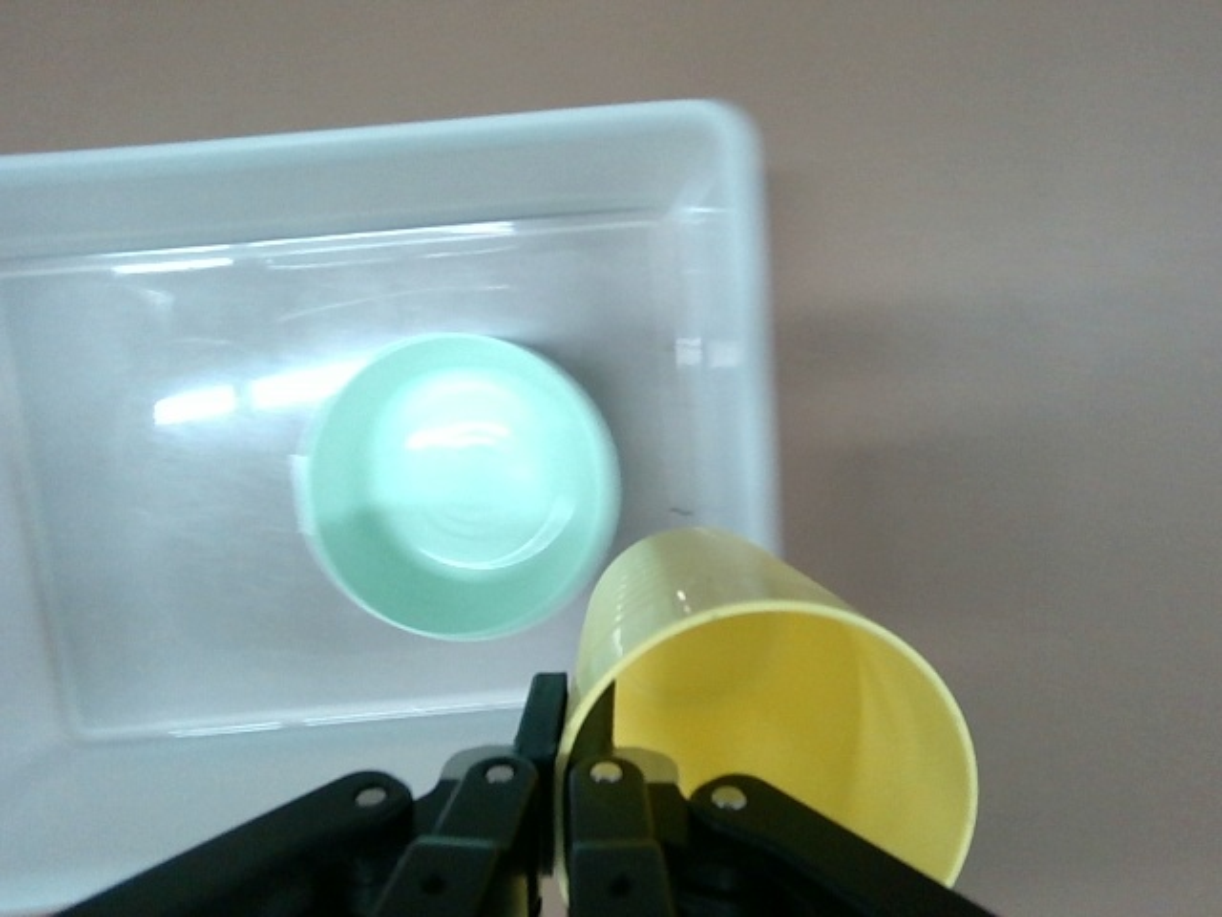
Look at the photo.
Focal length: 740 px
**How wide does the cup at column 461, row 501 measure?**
Approximately 13.1 cm.

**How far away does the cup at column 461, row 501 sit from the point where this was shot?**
33.2 cm from the camera.

